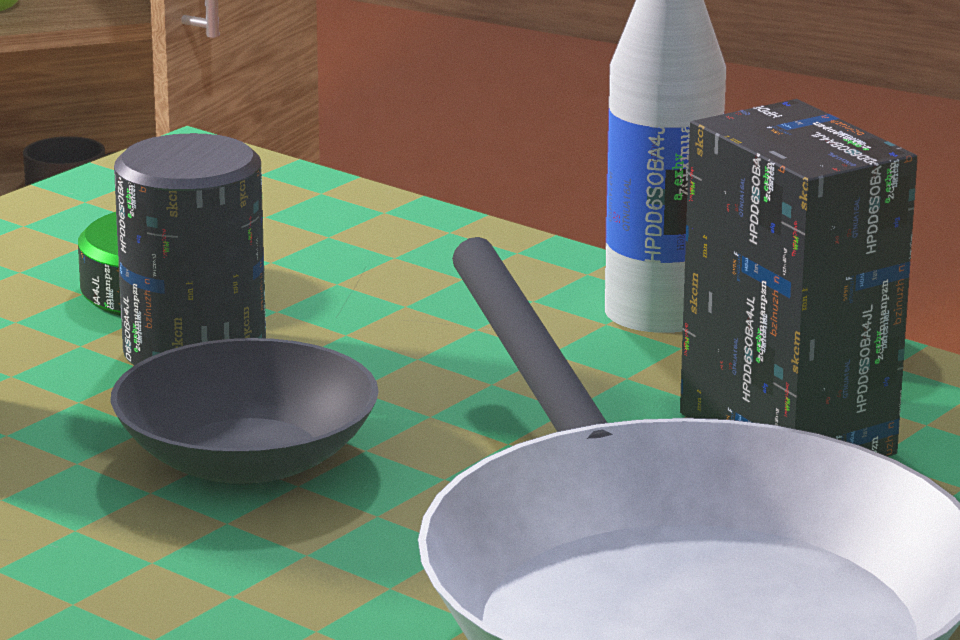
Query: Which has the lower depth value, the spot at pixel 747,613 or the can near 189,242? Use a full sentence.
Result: Between the spot at pixel 747,613 and the can near 189,242, the lens is nearest to the spot at pixel 747,613.
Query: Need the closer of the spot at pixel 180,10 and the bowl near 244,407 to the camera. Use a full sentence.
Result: Comparing the spot at pixel 180,10 and the bowl near 244,407, the smaller distance from the camera belongs to the bowl near 244,407.
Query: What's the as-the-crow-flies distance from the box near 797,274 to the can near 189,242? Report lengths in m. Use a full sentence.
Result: The distance of the box near 797,274 from the can near 189,242 is about 0.31m.
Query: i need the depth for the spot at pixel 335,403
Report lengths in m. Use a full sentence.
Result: The photo places the spot at pixel 335,403 at a depth of 1.43m.
